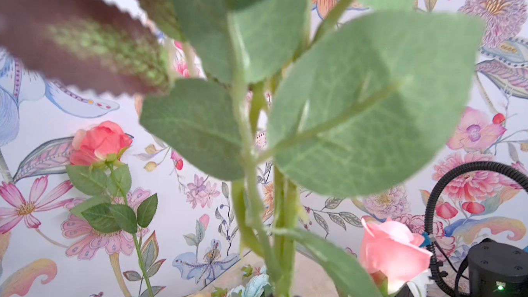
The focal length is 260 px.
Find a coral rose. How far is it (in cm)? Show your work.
Location: (99, 141)
Endpoints: (96, 126), (103, 161)
Size in pixels = sqrt((103 - 96)^2 + (161 - 126)^2) = 36 px
Real size ≈ 5.1 cm
Depth = focal length * real size / size in pixels = 260 * 5.1 / 36 = 36.8 cm
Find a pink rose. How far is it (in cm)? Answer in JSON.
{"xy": [395, 250], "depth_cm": 20.4}
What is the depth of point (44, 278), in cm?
41.8
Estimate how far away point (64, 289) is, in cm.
44.4
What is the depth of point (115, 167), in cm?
41.6
